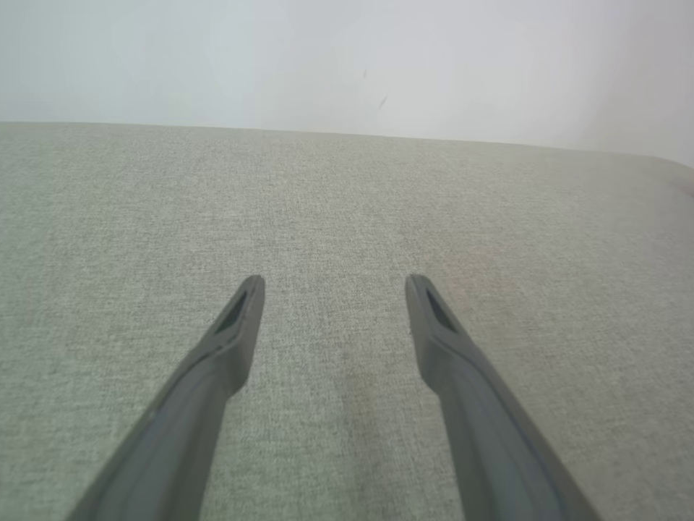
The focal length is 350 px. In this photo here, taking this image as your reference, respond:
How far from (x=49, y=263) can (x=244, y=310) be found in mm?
136

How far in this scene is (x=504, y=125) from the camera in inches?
23.81

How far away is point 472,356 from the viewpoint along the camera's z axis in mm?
76

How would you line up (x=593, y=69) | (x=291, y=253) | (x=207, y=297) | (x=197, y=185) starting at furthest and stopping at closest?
1. (x=593, y=69)
2. (x=197, y=185)
3. (x=291, y=253)
4. (x=207, y=297)

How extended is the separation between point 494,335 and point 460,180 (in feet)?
0.566

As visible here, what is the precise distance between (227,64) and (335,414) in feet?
1.543

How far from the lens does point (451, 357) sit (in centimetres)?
7.7

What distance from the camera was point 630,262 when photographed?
0.247 m

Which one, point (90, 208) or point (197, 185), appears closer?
point (90, 208)

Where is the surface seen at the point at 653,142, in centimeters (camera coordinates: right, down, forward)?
(61.4, -23.6, 70.6)

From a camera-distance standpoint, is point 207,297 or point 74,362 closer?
point 74,362

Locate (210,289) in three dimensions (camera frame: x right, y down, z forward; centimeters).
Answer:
(-6.5, 1.4, 16.2)

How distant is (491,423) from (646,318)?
0.675 ft

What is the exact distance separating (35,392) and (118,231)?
0.093 m

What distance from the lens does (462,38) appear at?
1.668 feet

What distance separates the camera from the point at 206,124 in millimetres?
480

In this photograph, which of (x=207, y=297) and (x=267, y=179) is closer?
(x=207, y=297)

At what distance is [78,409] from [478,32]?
617 mm

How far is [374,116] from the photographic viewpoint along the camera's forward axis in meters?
0.540

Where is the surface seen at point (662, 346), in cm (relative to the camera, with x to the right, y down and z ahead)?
(17.2, 4.7, 18.9)

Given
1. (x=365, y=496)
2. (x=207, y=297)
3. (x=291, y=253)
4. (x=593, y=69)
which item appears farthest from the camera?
(x=593, y=69)

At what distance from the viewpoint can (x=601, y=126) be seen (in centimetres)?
65.3

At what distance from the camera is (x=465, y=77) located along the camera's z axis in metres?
0.542
